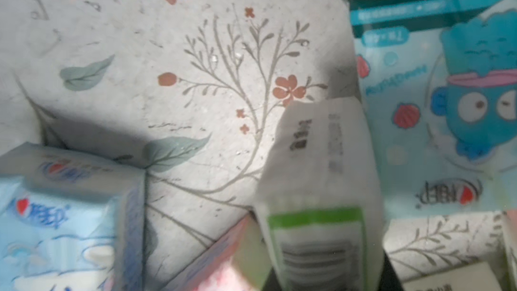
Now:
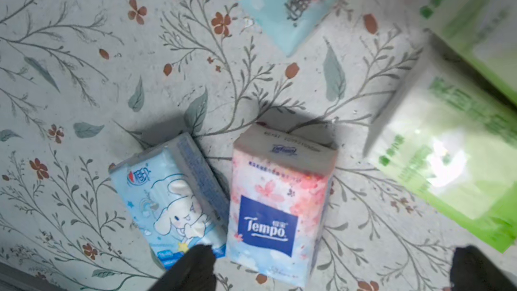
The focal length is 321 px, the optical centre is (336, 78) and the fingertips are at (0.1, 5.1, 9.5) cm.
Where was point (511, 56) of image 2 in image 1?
out of view
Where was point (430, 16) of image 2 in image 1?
out of view
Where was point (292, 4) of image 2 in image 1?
[434, 188]
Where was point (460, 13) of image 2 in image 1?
out of view
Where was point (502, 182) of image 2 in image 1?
out of view
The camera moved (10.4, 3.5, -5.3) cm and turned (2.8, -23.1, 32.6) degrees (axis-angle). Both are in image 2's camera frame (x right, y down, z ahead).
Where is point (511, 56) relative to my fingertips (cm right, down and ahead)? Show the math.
Match in image 1: out of view, so can't triangulate
Estimated depth ≈ 11.8 cm
Right of the camera = (x - centre x) * depth / focal length = (511 - 336) * 11.8 / 321 = 6.4 cm
Down from the camera = (y - centre y) * depth / focal length = (56 - 78) * 11.8 / 321 = -0.8 cm
From the fingertips = (right, down, depth) - fingertips = (6.4, -0.8, 11.8) - (0.1, 5.1, 9.5) = (6.3, -5.9, 2.3) cm
Between the fingers? no
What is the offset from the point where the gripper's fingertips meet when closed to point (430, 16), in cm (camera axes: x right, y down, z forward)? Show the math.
Match in image 1: out of view, so can't triangulate
Estimated depth ≈ 12.3 cm
Right of the camera ≈ 3.6 cm
Down from the camera ≈ -2.2 cm
From the fingertips = (right, down, depth) - fingertips = (3.6, -2.2, 12.3) - (0.1, 5.1, 9.5) = (3.5, -7.3, 2.8) cm
Between the fingers? no
